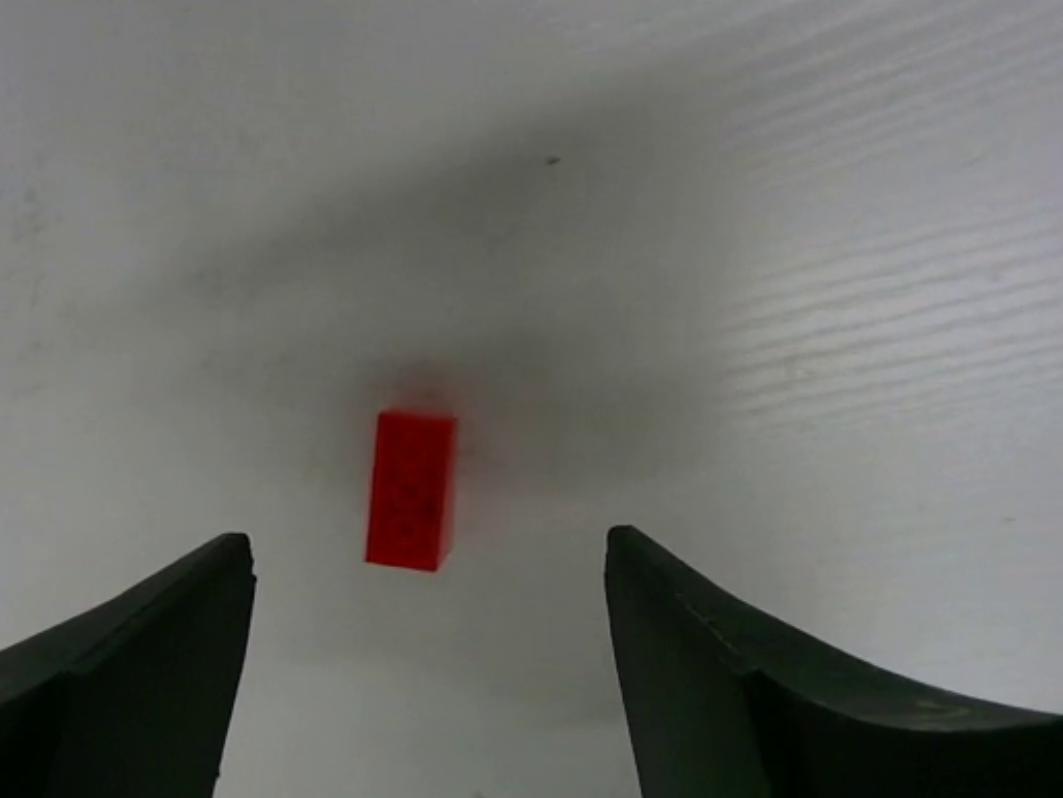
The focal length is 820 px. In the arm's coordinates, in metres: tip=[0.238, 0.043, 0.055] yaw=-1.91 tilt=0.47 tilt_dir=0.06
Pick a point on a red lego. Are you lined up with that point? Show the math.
Red lego: pixel (408, 536)
Going straight down, the gripper lands at: (450, 493)
Error right in the image ≈ -0.008 m
Error up in the image ≈ -0.009 m
Image right, in the arm's axes = (cos(yaw), sin(yaw)) = (cos(-1.91), sin(-1.91)) = (-0.333, -0.943)
Image up, in the arm's axes = (-sin(yaw), cos(yaw)) = (0.943, -0.333)
Move = error right × image right + error up × image up = -0.008 × (-0.333, -0.943) + (-0.009) × (0.943, -0.333) = (-0.006, 0.011) m
Target = tip + move = (0.238, 0.043) + (-0.006, 0.011) = (0.232, 0.054) m
Length of the move = √((-0.006)² + 0.011²) = 0.013 m
Lined up (within 0.02 m)? 0.013 < 0.02, so yes
